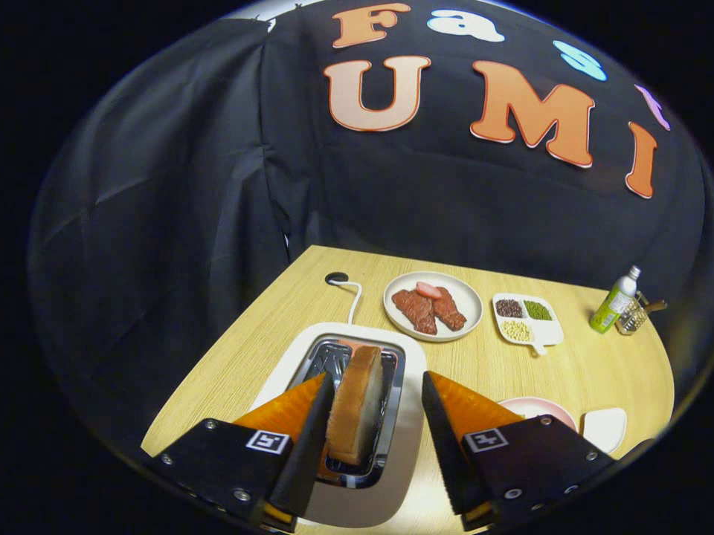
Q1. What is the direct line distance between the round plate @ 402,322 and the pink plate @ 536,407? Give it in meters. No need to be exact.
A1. about 0.29 m

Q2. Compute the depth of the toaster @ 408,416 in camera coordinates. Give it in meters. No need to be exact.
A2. about 0.13 m

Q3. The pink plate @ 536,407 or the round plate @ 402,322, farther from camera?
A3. the round plate

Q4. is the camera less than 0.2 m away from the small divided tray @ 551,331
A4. nope

